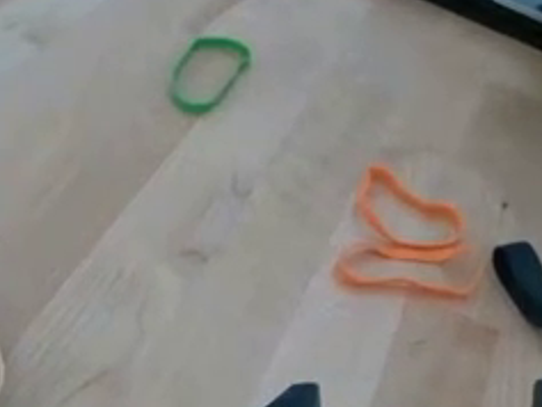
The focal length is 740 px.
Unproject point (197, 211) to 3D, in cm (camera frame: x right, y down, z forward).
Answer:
(-3.5, 0.5, 37.1)

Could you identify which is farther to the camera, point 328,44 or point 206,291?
point 328,44

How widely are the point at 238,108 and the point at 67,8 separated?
12.4 cm

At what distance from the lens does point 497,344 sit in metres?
0.347

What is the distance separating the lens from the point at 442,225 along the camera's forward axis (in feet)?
1.303

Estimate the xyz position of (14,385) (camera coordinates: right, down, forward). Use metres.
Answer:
(-0.098, 0.070, 0.291)

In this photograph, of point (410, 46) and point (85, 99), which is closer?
point (85, 99)

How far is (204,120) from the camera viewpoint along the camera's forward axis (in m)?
0.421

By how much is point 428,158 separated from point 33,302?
23.5 centimetres

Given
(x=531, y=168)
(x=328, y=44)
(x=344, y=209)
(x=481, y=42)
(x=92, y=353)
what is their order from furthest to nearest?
(x=481, y=42)
(x=328, y=44)
(x=531, y=168)
(x=344, y=209)
(x=92, y=353)

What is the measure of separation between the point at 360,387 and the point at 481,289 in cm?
9.5

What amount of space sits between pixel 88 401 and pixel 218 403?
50 mm

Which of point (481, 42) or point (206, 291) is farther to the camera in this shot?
point (481, 42)

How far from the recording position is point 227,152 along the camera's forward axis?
1.333 feet

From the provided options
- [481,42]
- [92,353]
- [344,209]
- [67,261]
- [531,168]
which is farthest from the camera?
[481,42]

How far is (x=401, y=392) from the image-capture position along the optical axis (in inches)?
12.53

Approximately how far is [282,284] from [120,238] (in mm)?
77

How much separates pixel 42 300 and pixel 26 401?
0.048 meters

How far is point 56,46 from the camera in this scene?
0.440 m

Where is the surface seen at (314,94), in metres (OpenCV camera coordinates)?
(0.028, -0.065, 0.456)

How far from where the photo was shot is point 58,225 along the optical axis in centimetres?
35.0

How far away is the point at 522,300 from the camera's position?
0.359 meters

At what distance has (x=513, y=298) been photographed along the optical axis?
36.6cm
